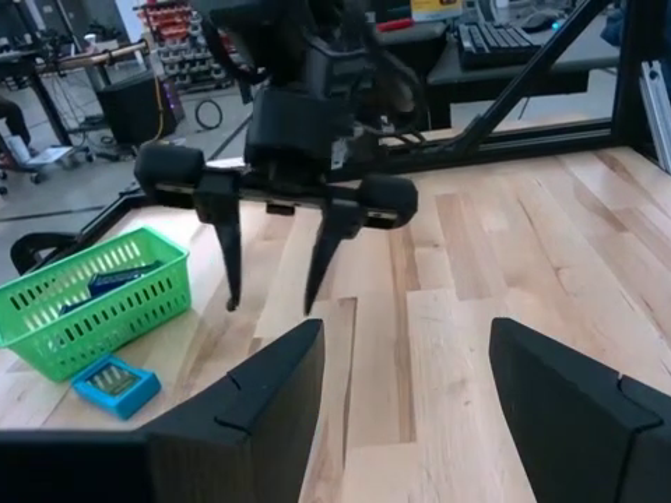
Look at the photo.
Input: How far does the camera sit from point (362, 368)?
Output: roughly 32.5 centimeters
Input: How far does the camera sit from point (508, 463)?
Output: roughly 24.1 centimeters
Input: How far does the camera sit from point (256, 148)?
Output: roughly 28.2 centimeters
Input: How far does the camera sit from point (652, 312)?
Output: roughly 31.5 centimeters
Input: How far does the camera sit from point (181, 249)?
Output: roughly 41.8 centimeters
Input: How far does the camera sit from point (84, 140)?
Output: roughly 432.1 centimeters
